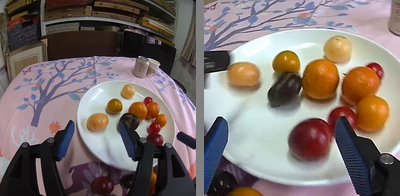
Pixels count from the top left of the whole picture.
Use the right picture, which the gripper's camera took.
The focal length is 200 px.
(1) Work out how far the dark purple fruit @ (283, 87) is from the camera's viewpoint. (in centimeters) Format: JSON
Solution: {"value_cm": 22.0}
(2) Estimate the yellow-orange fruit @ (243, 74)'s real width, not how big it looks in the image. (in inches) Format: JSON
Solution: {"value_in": 1.7}
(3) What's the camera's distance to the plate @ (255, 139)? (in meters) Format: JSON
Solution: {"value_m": 0.199}
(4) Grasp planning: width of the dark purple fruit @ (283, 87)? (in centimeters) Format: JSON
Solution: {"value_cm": 3.4}
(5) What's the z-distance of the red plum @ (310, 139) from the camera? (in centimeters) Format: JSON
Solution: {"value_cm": 15.4}
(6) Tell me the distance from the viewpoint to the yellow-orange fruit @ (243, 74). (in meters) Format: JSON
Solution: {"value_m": 0.244}
